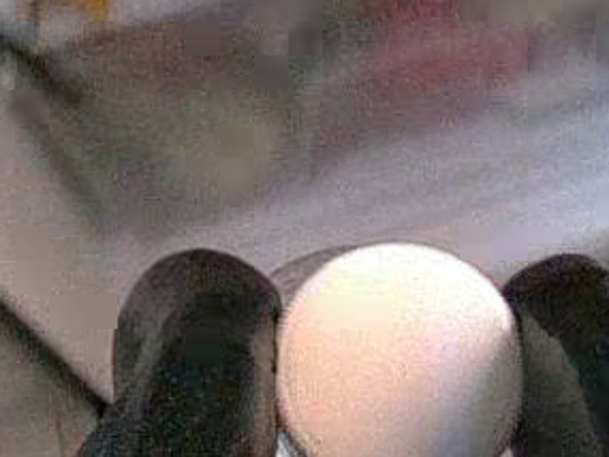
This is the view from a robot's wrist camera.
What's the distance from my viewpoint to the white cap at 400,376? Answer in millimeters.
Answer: 88
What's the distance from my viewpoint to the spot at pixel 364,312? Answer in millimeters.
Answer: 90
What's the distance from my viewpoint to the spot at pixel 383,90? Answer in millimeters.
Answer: 701
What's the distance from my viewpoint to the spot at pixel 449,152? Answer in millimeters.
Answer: 765
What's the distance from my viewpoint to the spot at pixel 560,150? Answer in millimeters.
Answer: 755
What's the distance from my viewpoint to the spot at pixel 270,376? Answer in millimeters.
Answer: 83
